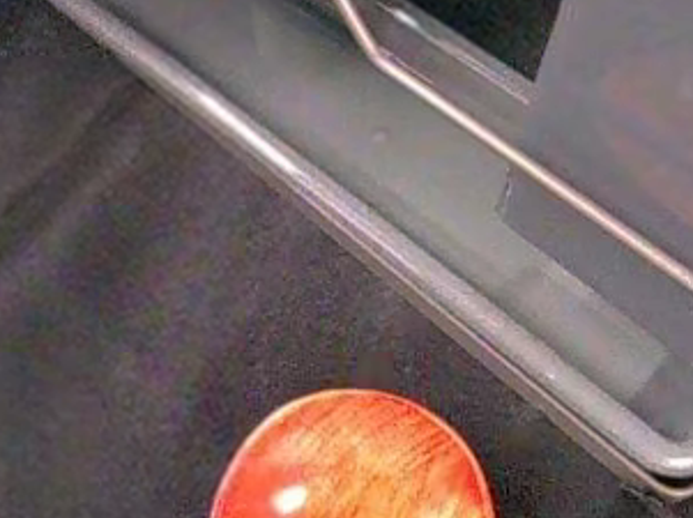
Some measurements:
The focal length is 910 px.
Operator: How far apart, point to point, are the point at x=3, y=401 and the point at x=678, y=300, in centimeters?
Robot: ~16.6 centimeters
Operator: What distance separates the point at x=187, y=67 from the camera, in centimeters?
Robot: ~26.8 centimeters
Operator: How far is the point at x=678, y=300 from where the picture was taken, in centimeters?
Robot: ~19.5 centimeters
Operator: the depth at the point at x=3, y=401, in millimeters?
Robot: ~232 millimeters
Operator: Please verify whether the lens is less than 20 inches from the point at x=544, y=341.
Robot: yes
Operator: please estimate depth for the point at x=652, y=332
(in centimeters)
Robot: ~20.7 centimeters
